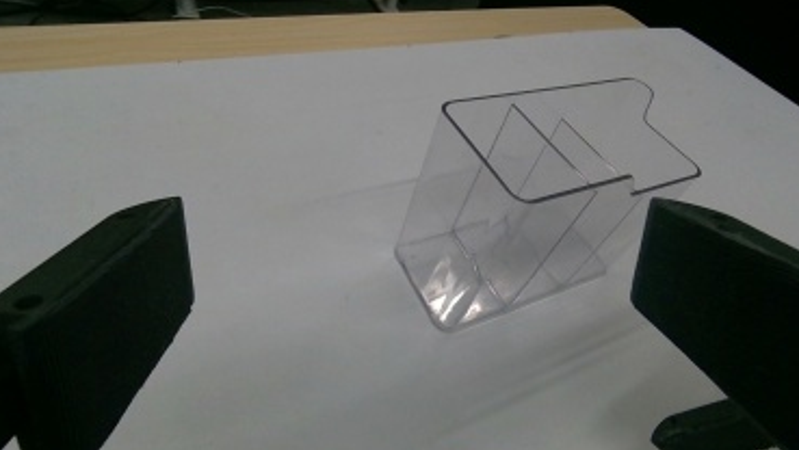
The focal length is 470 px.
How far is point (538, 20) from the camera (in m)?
0.57
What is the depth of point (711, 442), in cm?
18.5
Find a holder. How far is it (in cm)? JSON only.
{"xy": [529, 210], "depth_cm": 17.3}
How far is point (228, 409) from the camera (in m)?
0.20
